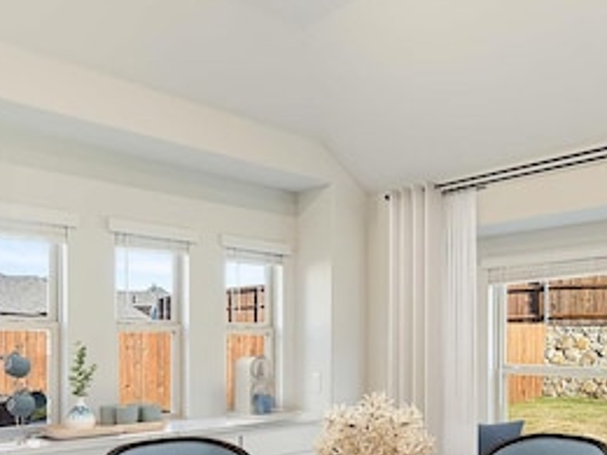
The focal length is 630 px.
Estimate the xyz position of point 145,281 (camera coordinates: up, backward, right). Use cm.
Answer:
(-35, -408, -89)

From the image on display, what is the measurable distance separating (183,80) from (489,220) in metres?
1.79

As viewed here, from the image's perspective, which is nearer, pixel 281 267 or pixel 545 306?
pixel 545 306

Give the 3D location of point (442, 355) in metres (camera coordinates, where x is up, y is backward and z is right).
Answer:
(-0.77, -3.64, 0.83)

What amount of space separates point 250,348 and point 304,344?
1.18ft

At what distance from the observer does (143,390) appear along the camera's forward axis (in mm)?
3952

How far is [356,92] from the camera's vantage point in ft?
12.1

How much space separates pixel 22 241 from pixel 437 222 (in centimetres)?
223

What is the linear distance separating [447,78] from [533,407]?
2.01 metres

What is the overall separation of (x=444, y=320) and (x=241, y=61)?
1.78m

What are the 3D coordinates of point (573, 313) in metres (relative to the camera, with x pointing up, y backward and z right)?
(-0.50, -3.49, 1.60)

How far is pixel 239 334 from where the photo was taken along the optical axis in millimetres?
4362

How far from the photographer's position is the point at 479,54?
303 cm

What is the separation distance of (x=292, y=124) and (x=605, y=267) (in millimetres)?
2056

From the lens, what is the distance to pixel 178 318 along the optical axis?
4148 millimetres

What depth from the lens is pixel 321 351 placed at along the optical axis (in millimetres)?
4217

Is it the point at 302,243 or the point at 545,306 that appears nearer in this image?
the point at 545,306

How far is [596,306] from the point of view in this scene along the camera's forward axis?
3.37m

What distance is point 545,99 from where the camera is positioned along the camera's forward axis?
9.84 ft

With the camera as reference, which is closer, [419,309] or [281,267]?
[419,309]

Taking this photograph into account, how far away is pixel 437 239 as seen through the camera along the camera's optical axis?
3.77 meters
